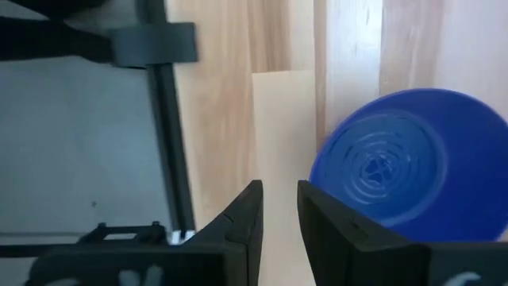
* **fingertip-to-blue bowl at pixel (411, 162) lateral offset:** right by 8 centimeters
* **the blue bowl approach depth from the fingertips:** 4 centimeters
